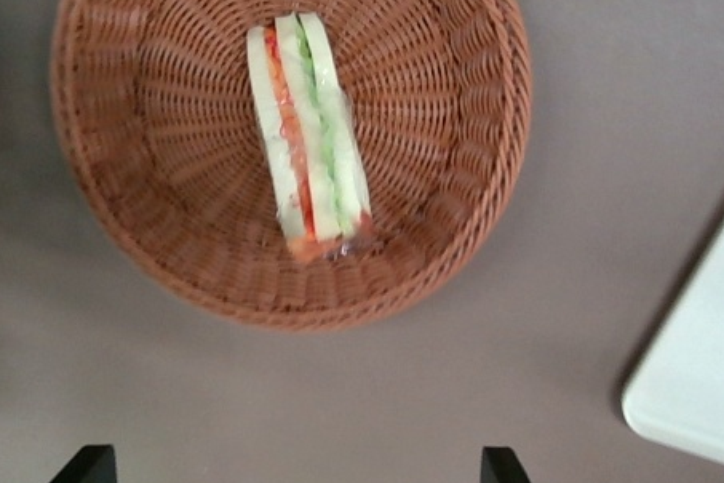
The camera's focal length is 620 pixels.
1. For a two-finger grasp, how wide is the sandwich?
[A] 0.02 metres
[B] 0.11 metres
[C] 0.05 metres
[C]
